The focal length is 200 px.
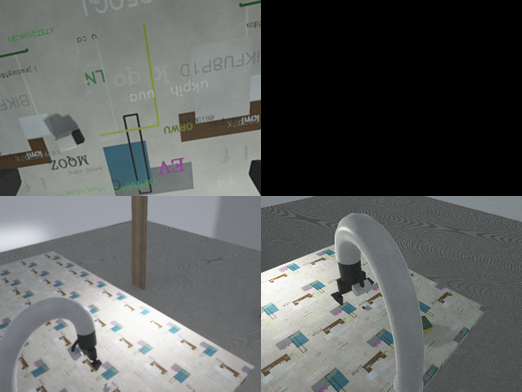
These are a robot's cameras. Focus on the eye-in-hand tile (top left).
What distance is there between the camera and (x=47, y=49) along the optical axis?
185 mm

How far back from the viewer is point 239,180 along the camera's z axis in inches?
8.75

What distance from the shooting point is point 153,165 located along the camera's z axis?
0.217m

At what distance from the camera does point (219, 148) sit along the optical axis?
8.32 inches

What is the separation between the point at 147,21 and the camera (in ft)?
0.587

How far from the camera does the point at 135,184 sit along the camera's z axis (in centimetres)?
22.4

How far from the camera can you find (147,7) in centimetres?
17.6

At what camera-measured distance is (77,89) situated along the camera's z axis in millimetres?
194

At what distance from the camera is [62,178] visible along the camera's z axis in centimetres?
22.2
